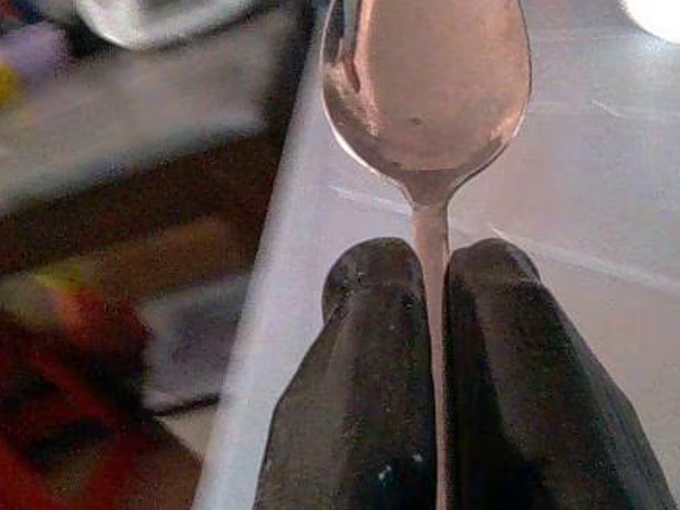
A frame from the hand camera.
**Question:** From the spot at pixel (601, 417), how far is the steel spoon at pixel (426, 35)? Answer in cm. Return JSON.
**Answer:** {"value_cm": 8.2}

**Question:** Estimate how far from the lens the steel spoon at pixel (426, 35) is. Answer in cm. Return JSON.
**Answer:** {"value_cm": 11.8}

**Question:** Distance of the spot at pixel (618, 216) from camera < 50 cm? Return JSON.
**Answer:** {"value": true}

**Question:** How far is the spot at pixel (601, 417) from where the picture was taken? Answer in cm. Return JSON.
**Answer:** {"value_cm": 6.0}

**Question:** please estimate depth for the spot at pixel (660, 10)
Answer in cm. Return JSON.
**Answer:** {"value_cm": 31.8}

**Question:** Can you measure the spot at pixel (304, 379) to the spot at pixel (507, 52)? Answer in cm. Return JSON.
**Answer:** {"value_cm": 8.0}

